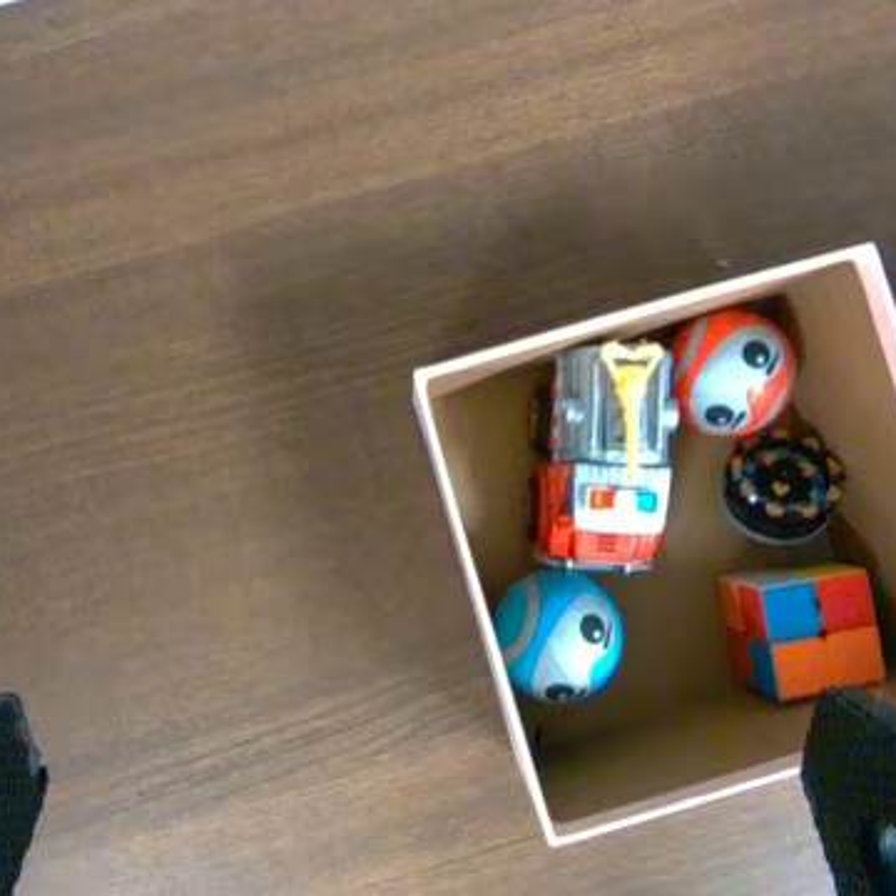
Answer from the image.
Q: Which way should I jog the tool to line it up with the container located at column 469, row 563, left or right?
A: right
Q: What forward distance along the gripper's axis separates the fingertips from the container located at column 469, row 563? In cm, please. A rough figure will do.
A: 19
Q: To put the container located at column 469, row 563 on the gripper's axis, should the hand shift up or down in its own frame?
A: down
